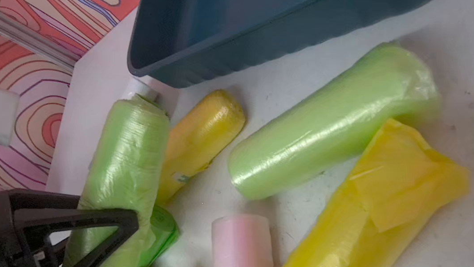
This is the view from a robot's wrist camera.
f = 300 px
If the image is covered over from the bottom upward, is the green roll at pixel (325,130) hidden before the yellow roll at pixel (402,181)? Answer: no
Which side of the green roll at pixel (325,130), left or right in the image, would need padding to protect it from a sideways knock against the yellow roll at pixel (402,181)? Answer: right
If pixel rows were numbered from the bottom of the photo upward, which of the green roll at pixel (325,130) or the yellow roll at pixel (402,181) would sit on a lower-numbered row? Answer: the yellow roll
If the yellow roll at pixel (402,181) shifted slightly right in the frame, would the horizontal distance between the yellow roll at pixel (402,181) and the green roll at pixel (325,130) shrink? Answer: no
